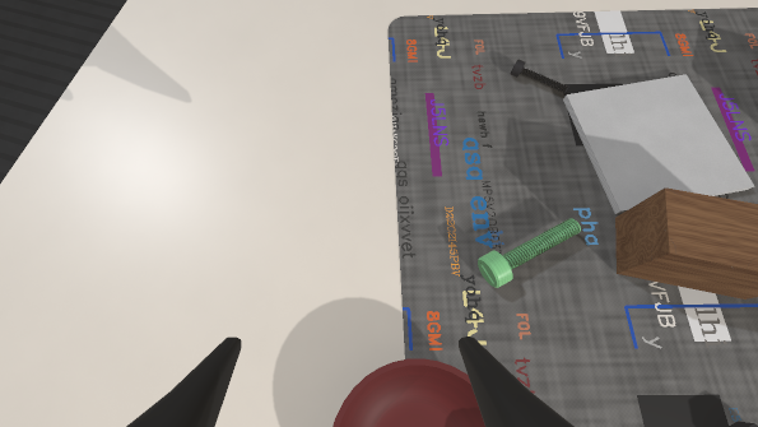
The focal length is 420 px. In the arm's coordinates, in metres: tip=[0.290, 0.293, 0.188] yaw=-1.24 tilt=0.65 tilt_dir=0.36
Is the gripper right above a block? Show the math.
Block: at (691, 242)
Spot straight below the gripper: (354, 354)
Gap right in the picture ~ 0.164 m
Gap up in the picture ~ 0.049 m
Picture right, in the arm's axes = (cos(yaw), sin(yaw)) = (cos(-1.24), sin(-1.24)) = (0.325, -0.946)
Picture up, in the arm's axes = (-sin(yaw), cos(yaw)) = (0.946, 0.325)
Move = gap right * picture right + gap up * picture up = 0.164 * (0.325, -0.946) + 0.049 * (0.946, 0.325) = (0.100, -0.139) m
Goal = tip + move = (0.290, 0.293) + (0.100, -0.139) = (0.390, 0.154) m
Distance to move = sqrt(0.100**2 + (-0.139)**2) = 0.171 m
Lined up (within 0.02 m)? 0.171 >= 0.02, so no
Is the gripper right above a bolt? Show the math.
Bolt: at (502, 265)
Spot straight below the gripper: (354, 354)
Gap right in the picture ~ 0.081 m
Gap up in the picture ~ 0.044 m
Picture right, in the arm's axes = (cos(yaw), sin(yaw)) = (cos(-1.24), sin(-1.24)) = (0.325, -0.946)
Picture up, in the arm's axes = (-sin(yaw), cos(yaw)) = (0.946, 0.325)
Move = gap right * picture right + gap up * picture up = 0.081 * (0.325, -0.946) + 0.044 * (0.946, 0.325) = (0.068, -0.062) m
Goal = tip + move = (0.290, 0.293) + (0.068, -0.062) = (0.358, 0.231) m
Distance to move = sqrt(0.068**2 + (-0.062)**2) = 0.092 m
Lined up (within 0.02 m)? 0.092 >= 0.02, so no
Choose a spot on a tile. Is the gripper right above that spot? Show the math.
Tile: at (654, 142)
Spot straight below the gripper: (354, 354)
Gap right in the picture ~ 0.193 m
Gap up in the picture ~ 0.128 m
Picture right, in the arm's axes = (cos(yaw), sin(yaw)) = (cos(-1.24), sin(-1.24)) = (0.325, -0.946)
Picture up, in the arm's axes = (-sin(yaw), cos(yaw)) = (0.946, 0.325)
Move = gap right * picture right + gap up * picture up = 0.193 * (0.325, -0.946) + 0.128 * (0.946, 0.325) = (0.184, -0.141) m
Goal = tip + move = (0.290, 0.293) + (0.184, -0.141) = (0.474, 0.152) m
Distance to move = sqrt(0.184**2 + (-0.141)**2) = 0.232 m
Lined up (within 0.02 m)? 0.232 >= 0.02, so no
